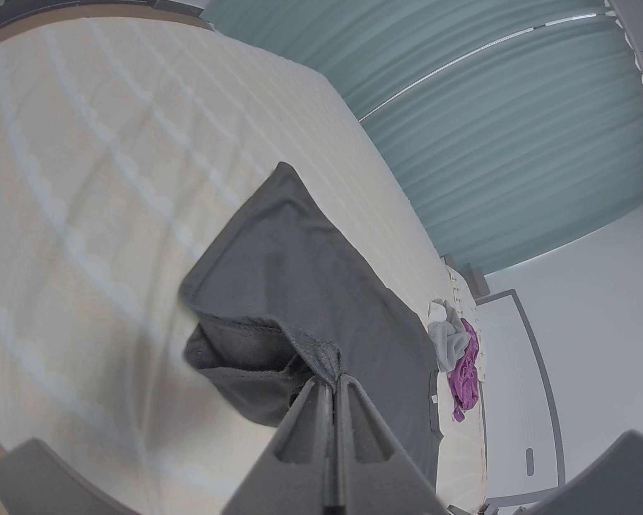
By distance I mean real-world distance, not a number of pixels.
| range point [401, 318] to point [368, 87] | 1483 millimeters |
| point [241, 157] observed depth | 270 millimeters |
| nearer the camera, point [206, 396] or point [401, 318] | Point [206, 396] |
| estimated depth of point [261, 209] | 253 millimeters |
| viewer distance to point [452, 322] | 673 millimeters |
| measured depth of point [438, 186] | 1463 millimeters |
